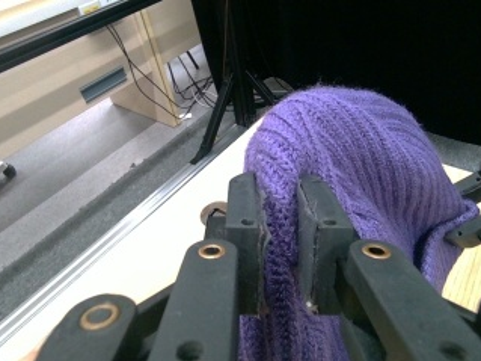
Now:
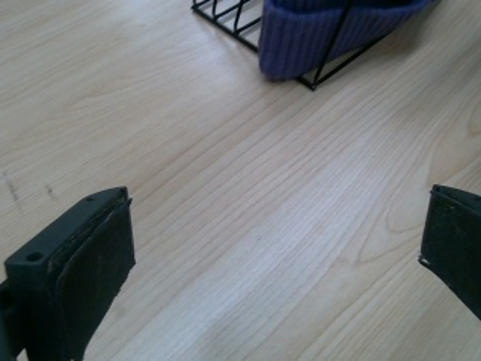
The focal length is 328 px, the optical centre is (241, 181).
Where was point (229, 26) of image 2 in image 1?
out of view
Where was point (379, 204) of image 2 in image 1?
out of view
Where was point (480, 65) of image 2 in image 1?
out of view
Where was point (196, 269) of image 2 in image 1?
out of view
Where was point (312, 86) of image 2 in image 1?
out of view
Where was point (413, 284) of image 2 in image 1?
out of view
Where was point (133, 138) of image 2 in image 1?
out of view
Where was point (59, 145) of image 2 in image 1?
out of view
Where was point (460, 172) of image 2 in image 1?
out of view
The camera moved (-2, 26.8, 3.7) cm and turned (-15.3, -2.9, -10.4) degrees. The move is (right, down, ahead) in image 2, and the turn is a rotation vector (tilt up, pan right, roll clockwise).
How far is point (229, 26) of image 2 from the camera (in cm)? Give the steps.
Match in image 1: out of view, so can't triangulate
Estimated depth ≈ 30.3 cm
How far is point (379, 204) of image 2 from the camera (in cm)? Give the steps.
Match in image 1: out of view, so can't triangulate
Estimated depth ≈ 20.0 cm
